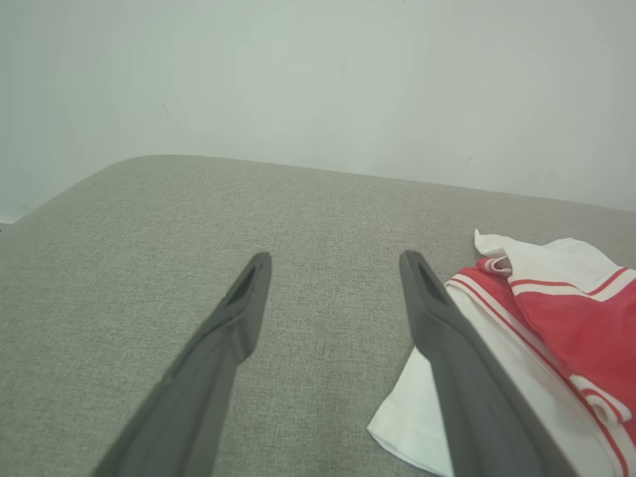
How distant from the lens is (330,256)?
281 mm

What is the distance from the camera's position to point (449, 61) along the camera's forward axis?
54.4 cm

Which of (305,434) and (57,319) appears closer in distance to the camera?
(305,434)

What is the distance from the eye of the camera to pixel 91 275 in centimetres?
24.8

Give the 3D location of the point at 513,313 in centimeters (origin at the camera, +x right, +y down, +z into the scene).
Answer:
(13.6, 5.2, 21.4)

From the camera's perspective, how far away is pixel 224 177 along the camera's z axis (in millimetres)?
418

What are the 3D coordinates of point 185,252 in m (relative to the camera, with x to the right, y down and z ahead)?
(-0.112, 0.012, 0.275)

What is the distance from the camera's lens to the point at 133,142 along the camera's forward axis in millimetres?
646

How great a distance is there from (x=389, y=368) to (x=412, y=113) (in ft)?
1.687

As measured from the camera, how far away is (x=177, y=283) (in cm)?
24.4

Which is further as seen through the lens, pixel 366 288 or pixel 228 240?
pixel 228 240

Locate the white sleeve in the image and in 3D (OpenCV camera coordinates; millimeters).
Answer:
[543, 258], at (195, 17, 267)

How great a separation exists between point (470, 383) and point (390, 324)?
6.56 inches

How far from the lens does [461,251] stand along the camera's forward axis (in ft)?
0.992

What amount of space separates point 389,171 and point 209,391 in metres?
0.626

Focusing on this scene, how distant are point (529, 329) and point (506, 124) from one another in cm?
51.6

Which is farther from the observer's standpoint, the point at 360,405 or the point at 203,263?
the point at 203,263

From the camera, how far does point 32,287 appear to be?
237mm
